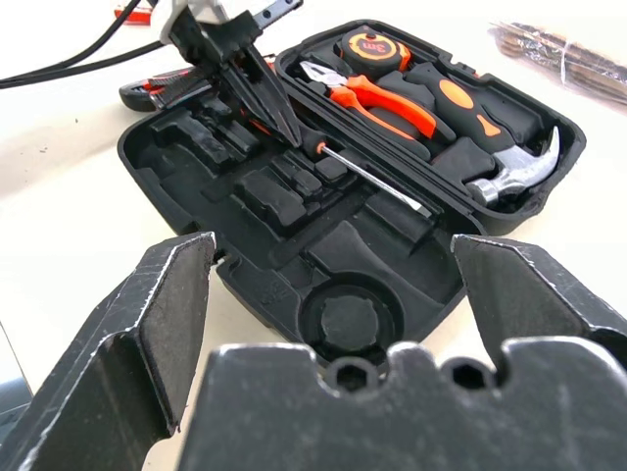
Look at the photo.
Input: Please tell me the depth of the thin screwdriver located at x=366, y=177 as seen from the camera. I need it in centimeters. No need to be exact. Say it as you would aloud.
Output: Twenty-seven centimetres
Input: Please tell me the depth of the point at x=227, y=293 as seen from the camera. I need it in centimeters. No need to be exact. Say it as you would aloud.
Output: Twenty-four centimetres
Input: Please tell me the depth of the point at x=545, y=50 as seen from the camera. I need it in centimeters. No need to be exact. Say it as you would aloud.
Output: Forty-one centimetres
